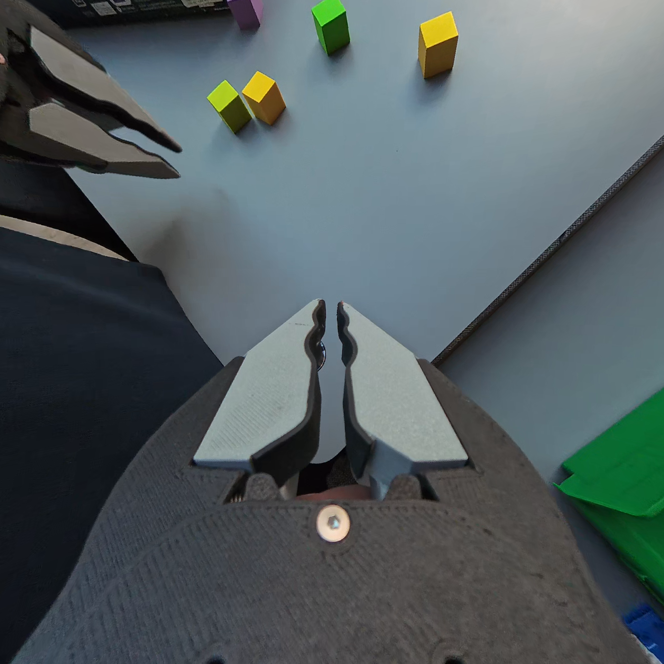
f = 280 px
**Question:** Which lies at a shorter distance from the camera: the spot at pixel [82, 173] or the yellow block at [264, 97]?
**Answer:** the yellow block at [264, 97]

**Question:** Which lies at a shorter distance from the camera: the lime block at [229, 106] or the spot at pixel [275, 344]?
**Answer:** the spot at pixel [275, 344]

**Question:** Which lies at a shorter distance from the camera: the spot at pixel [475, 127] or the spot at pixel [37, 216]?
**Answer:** the spot at pixel [475, 127]

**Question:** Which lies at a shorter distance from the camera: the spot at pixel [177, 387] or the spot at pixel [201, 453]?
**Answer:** the spot at pixel [201, 453]

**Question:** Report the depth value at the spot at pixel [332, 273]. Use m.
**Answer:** 0.244 m

